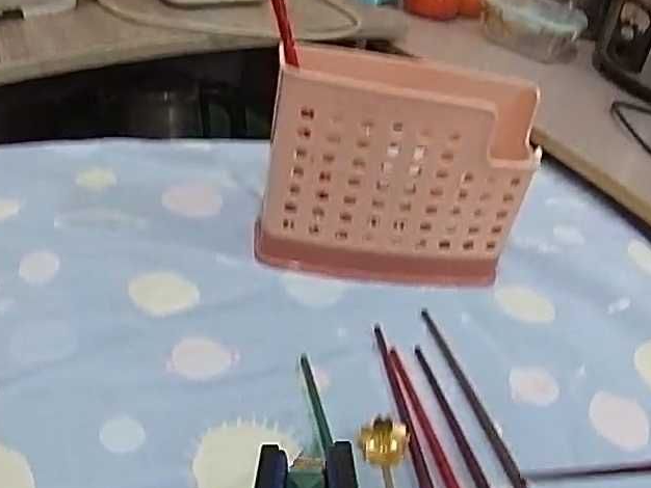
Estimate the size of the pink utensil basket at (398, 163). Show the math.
Physical size ≈ 15.9 cm
Opposite edges: (384, 280), (418, 60)
Apparent size = √((418 - 384)² + (280 - 60)²) = 223 px
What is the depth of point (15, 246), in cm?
42.4
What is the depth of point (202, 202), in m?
0.499
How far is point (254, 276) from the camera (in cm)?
44.0
